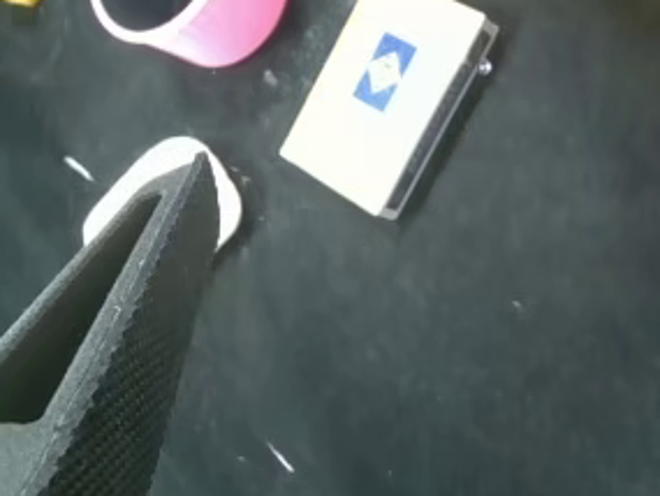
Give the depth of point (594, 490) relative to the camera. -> Point (594, 490) is at a depth of 0.281 m.
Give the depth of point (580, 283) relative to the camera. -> Point (580, 283) is at a depth of 0.294 m.
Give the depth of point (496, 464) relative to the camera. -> Point (496, 464) is at a depth of 0.305 m.
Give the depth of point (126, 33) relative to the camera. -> Point (126, 33) is at a depth of 0.370 m.
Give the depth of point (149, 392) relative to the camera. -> Point (149, 392) is at a depth of 0.102 m.
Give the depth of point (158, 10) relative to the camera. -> Point (158, 10) is at a depth of 0.413 m.
